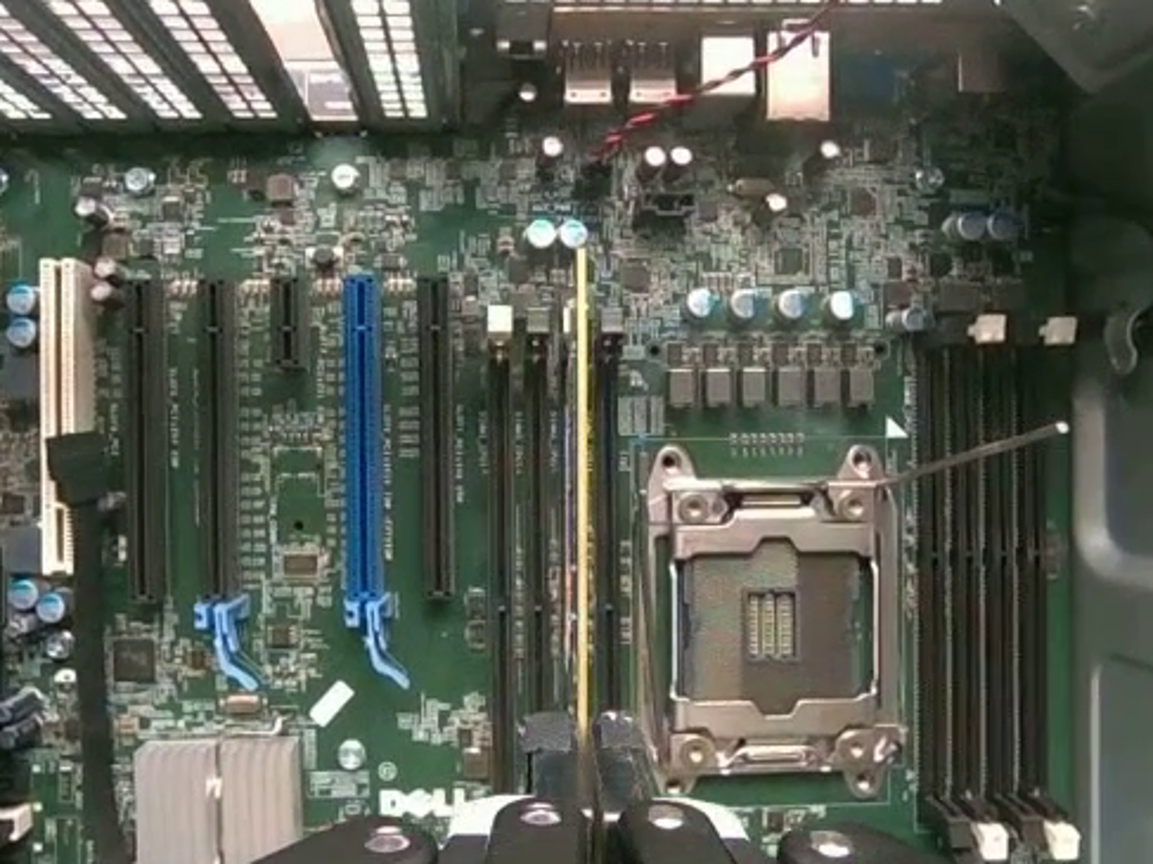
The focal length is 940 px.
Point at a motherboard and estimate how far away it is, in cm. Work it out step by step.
Location: (391, 384)
Edge pixels: (0, 547), (1067, 499)
Size in the image = √((1067 - 0)² + (547 - 499)²) = 1068 px
True size ≈ 31.1 cm
Distance from the camera = focal length × true size / size in the image = 940 × 31.1 / 1068 = 27.4 cm
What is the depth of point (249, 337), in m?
0.269
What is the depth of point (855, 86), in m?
0.271
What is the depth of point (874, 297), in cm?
27.5
